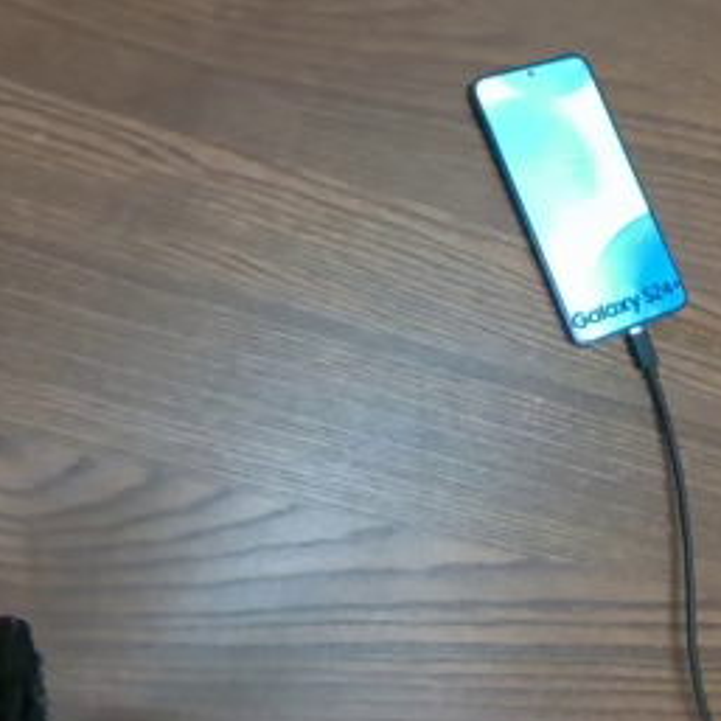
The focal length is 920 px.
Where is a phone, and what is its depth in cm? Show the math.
Location: (542, 105)
Opposite edges: (525, 65), (634, 327)
Size in pixels = √((634 − 525)² + (327 − 65)²) = 284 px
Real size ≈ 15.7 cm
Distance = focal length × real size ÷ size in pixels = 920 × 15.7 ÷ 284 = 50.9 cm
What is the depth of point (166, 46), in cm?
45.4
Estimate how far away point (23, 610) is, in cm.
38.4
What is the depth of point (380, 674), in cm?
42.2
